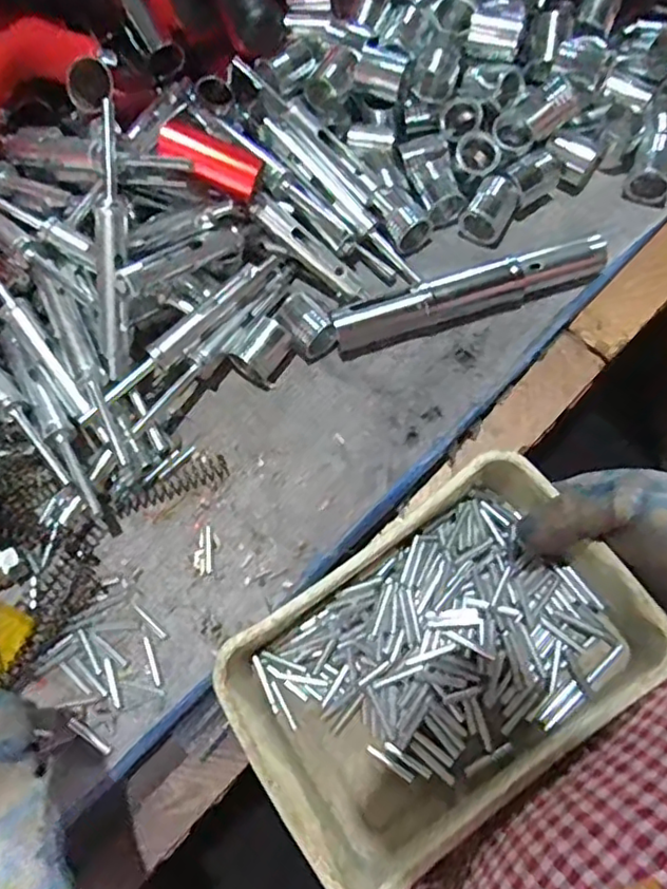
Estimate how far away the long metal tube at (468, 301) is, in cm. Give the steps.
Edge pixels: (335, 335), (607, 251)
Real size ≈ 18.4 cm
Size in the image = √((607 - 335)² + (335 - 251)²) = 285 px
Focal length ≈ 640 px
Depth = focal length · real size / size in the image = 640 · 18.4 / 285 = 41.3 cm
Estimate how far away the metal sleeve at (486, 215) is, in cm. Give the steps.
Edge pixels: (510, 179), (472, 242)
Real size ≈ 5.0 cm
Size in the image = √((510 - 472)² + (242 - 179)²) = 74 px
Depth = focal length · real size / size in the image = 640 · 5.0 / 74 = 43.2 cm
